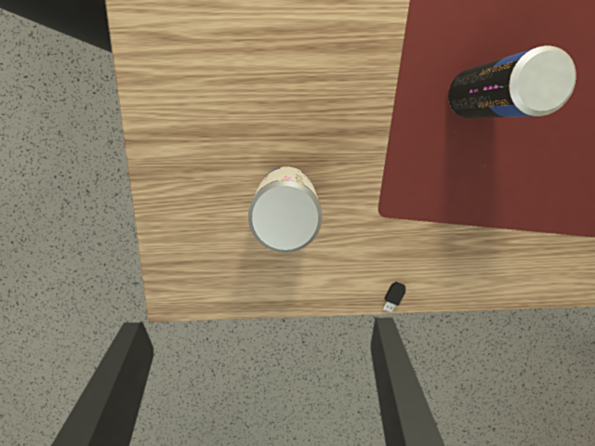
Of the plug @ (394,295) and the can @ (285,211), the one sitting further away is the plug.
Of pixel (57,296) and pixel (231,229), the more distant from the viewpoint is pixel (57,296).
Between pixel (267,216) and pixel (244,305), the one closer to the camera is pixel (267,216).
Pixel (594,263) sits 49.2 centimetres from the camera.
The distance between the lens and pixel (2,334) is 151.9 centimetres.
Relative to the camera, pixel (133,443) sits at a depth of 165.3 centimetres.
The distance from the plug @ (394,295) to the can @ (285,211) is 22.0 centimetres.
